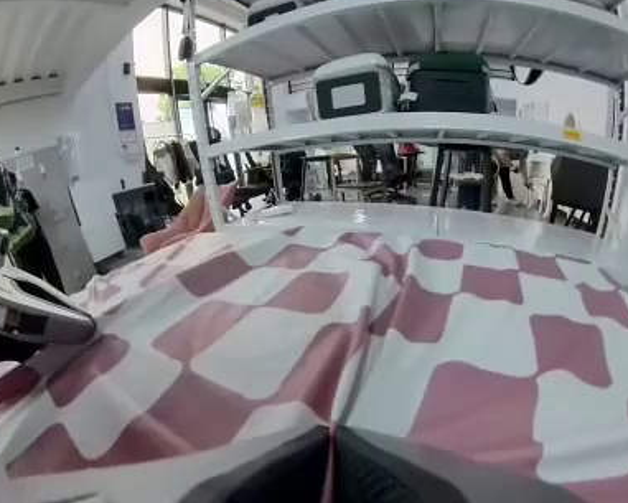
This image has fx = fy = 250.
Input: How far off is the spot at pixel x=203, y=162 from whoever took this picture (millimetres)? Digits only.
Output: 1127
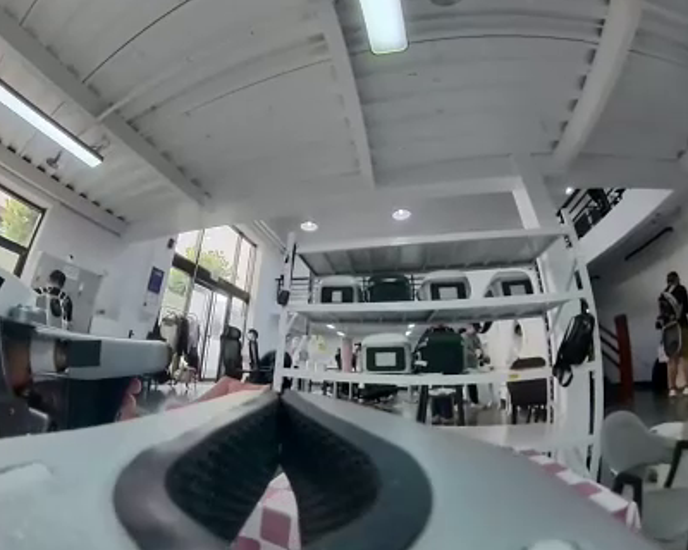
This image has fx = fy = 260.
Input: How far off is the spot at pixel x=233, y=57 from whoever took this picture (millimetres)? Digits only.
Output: 1351
